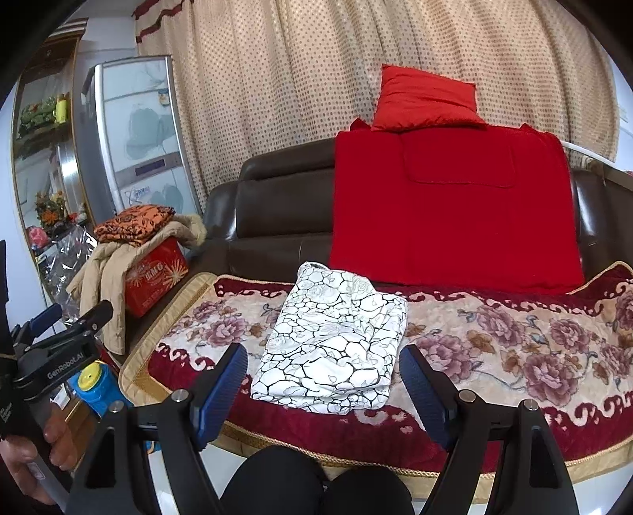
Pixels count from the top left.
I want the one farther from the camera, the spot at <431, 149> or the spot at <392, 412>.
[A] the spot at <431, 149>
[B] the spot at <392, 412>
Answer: [A]
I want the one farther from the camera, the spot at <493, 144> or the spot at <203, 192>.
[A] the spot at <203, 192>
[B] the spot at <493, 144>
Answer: [A]
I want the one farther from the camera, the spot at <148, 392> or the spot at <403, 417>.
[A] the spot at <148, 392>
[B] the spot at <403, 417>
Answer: [A]
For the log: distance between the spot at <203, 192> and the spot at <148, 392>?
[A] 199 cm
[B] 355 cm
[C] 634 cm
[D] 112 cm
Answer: [D]
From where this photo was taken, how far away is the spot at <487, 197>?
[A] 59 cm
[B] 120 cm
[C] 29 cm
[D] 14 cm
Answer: [A]
